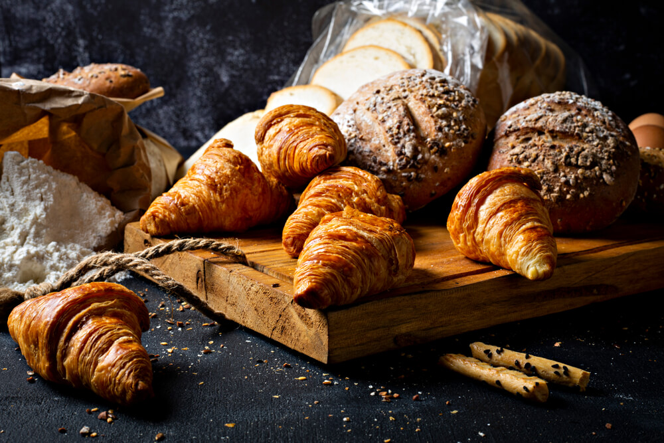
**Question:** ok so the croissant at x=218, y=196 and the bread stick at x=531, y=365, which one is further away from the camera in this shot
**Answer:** croissant

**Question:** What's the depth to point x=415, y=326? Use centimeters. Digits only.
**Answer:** 60

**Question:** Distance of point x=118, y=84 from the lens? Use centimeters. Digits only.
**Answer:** 92

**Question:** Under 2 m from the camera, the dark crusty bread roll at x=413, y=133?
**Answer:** yes

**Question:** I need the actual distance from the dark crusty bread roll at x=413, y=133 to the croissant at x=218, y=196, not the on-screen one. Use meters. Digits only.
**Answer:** 0.16

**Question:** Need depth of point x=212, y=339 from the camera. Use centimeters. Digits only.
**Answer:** 62

